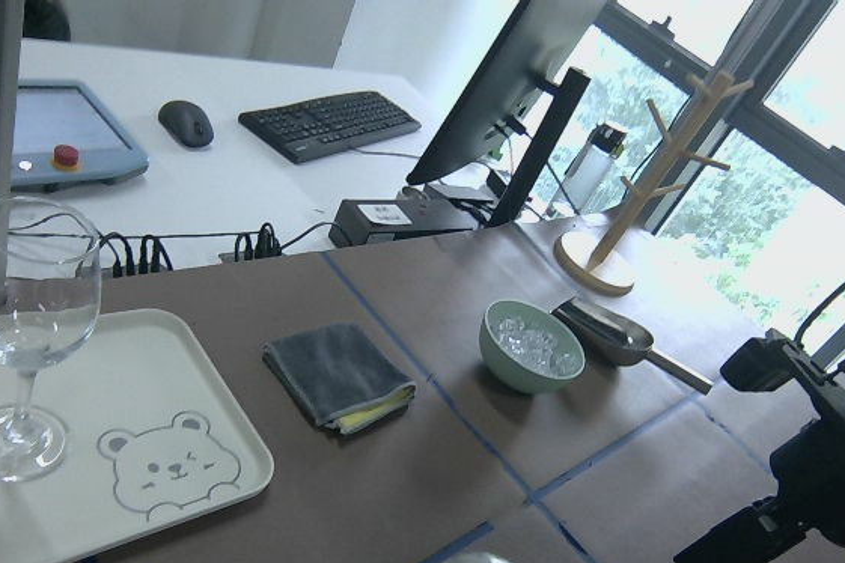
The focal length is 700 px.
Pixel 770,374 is 29.8 cm above the table.
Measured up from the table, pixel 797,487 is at 26.2 cm.
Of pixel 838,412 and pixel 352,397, pixel 838,412 is higher.
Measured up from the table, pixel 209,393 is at 0.0 cm.
